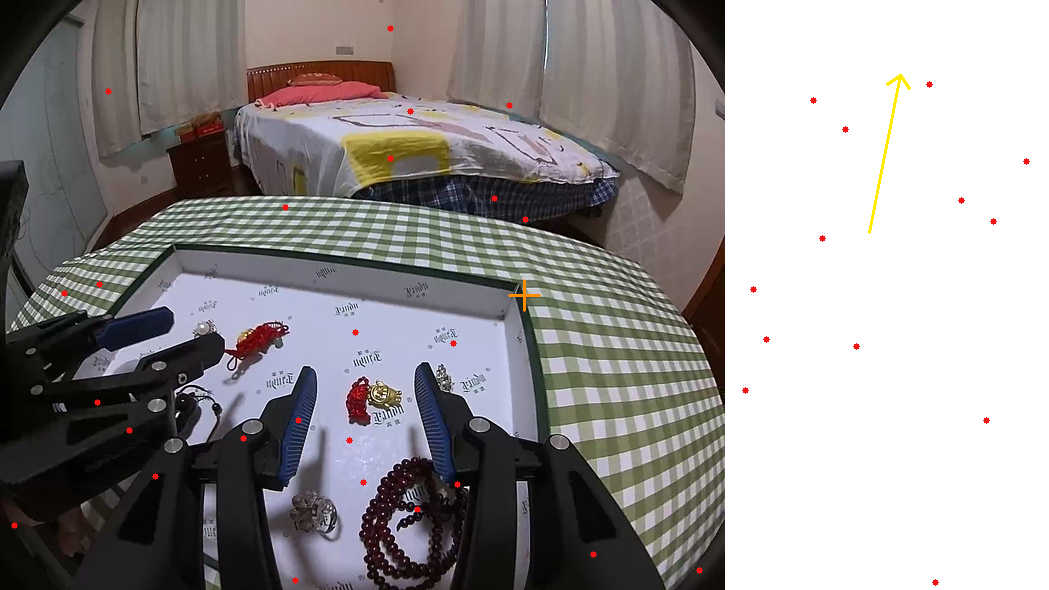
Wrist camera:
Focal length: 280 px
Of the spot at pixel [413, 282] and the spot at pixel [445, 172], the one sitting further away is the spot at pixel [445, 172].
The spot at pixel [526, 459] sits 6 centimeters from the camera.
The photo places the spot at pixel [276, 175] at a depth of 81 centimeters.
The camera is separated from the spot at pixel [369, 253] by 28 centimeters.
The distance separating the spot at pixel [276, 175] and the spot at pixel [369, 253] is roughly 71 centimeters.
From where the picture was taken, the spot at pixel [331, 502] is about 11 centimeters away.
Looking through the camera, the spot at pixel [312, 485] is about 12 centimeters away.
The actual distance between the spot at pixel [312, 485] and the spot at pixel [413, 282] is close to 15 centimeters.
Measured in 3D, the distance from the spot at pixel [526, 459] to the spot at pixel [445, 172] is 53 centimeters.
